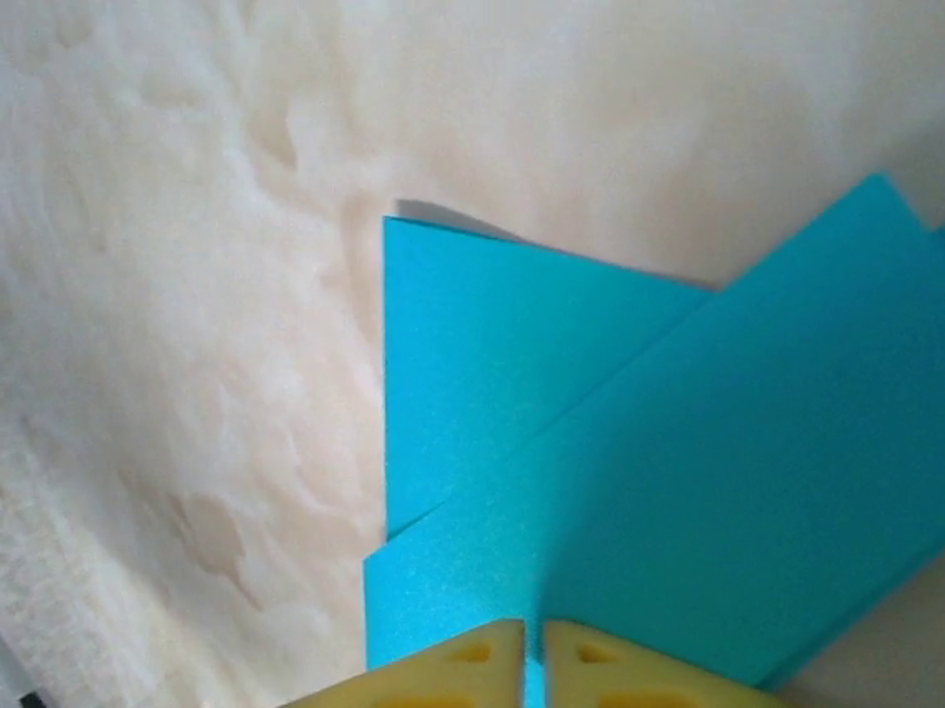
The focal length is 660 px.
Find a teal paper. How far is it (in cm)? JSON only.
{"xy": [847, 406], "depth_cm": 5.9}
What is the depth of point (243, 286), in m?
0.121
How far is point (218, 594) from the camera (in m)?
0.176
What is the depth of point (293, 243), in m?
0.106
